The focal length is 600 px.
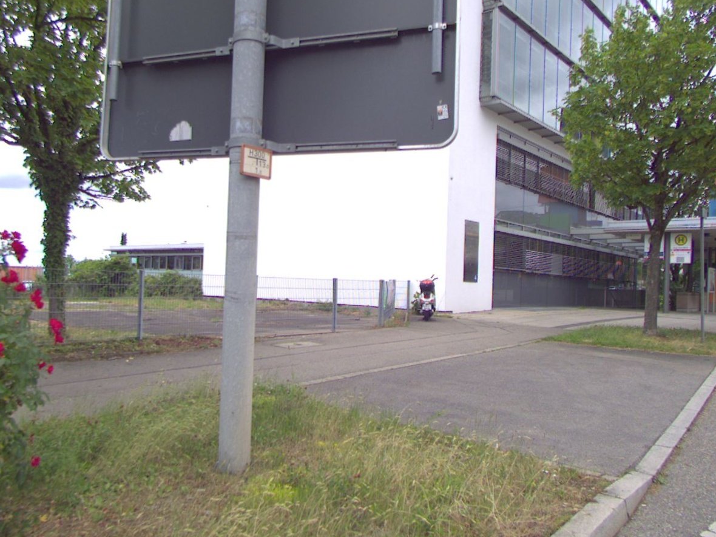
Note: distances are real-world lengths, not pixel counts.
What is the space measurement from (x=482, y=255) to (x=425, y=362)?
12.4 meters

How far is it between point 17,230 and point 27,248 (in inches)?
4.9

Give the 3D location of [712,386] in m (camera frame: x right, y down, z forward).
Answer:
(4.82, 1.55, 8.76)

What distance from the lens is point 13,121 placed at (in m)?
9.07

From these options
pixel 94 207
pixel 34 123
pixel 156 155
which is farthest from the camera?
pixel 94 207

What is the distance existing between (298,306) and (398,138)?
19115mm

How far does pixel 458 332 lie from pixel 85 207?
8225 mm

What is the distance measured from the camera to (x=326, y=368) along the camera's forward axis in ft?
27.5

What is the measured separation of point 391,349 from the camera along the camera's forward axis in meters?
10.6

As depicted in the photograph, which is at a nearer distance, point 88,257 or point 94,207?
point 94,207

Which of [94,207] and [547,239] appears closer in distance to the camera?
[94,207]

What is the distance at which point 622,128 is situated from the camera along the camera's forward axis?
43.8 ft

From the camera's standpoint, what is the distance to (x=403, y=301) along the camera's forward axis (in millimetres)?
20558

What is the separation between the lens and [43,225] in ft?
30.5

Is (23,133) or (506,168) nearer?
(23,133)

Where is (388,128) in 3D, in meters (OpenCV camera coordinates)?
(0.20, -0.91, 4.11)

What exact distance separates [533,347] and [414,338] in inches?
87.6

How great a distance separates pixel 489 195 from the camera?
21693mm

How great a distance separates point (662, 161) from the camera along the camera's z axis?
14.0 m

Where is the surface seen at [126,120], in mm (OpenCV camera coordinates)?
(-1830, -1127, 4615)

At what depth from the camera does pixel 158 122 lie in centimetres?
453

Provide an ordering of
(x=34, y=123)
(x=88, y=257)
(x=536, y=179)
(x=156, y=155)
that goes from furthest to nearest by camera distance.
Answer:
(x=88, y=257) > (x=536, y=179) > (x=34, y=123) > (x=156, y=155)

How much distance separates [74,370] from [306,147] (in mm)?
4986
